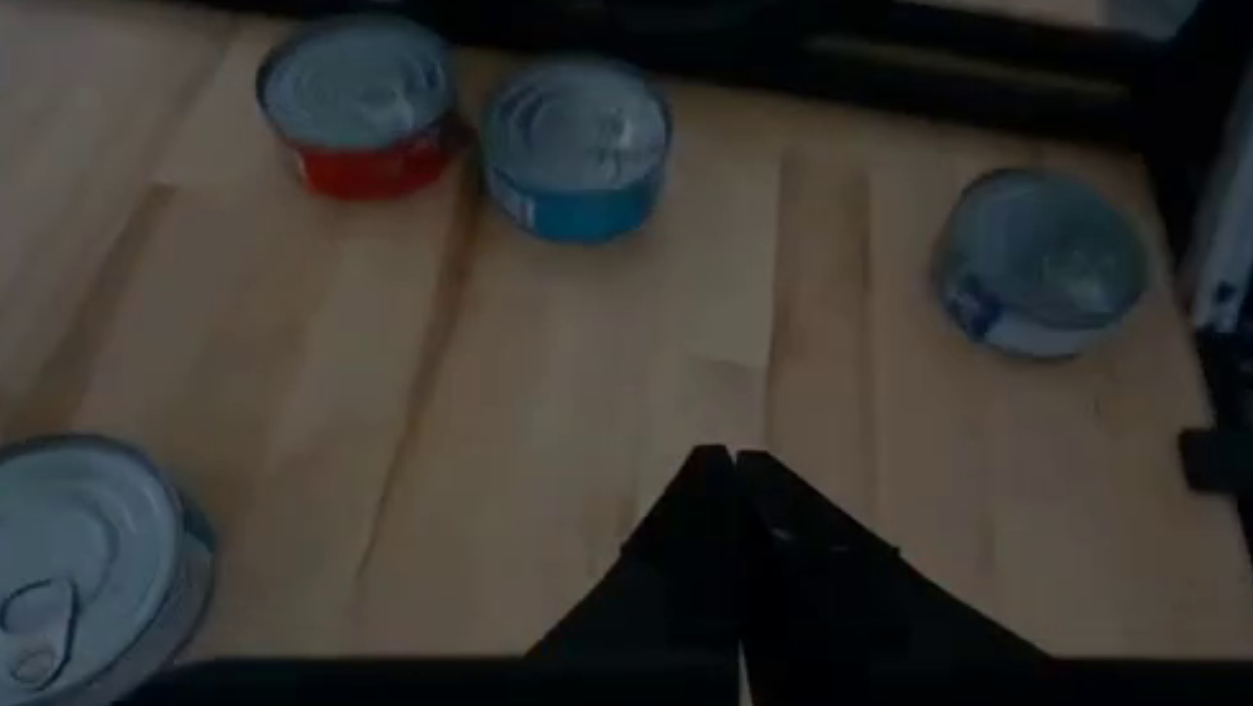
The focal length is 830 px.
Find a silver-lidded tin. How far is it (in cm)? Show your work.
Position in the image: (1036, 262)
Endpoints: (949, 222), (1125, 310)
Size in pixels = sqrt((1125 - 949)^2 + (310 - 222)^2) = 197 px
Physical size ≈ 8.0 cm
Depth = focal length * physical size / size in pixels = 830 * 8.0 / 197 = 33.7 cm
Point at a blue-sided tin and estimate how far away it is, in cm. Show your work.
Position in the image: (576, 116)
Endpoints: (482, 150), (668, 150)
Size in pixels = 668 - 482 = 186 px
Physical size ≈ 7.9 cm
Depth = focal length * physical size / size in pixels = 830 * 7.9 / 186 = 35.3 cm
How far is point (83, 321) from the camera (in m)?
0.324
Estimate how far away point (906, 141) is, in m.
0.421
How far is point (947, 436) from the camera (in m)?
0.335
